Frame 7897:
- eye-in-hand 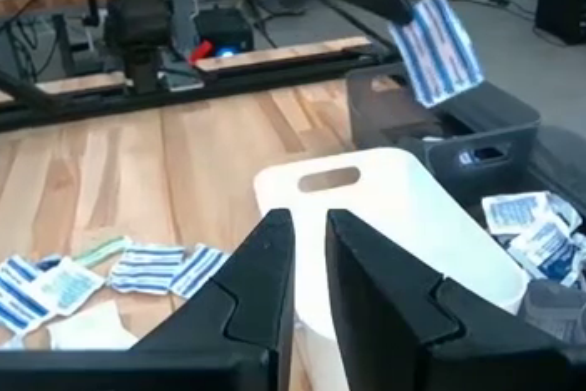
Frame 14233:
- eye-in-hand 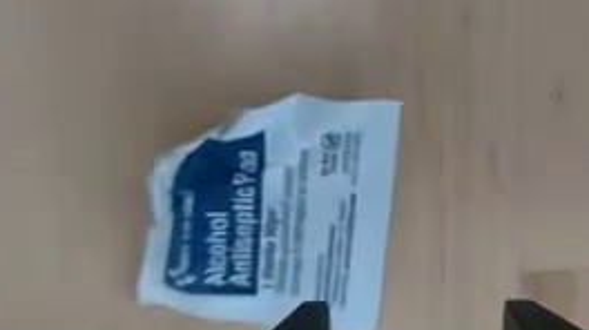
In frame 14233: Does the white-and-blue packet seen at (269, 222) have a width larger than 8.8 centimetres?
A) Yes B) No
B
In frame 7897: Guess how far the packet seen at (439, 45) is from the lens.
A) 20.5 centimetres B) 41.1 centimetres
B
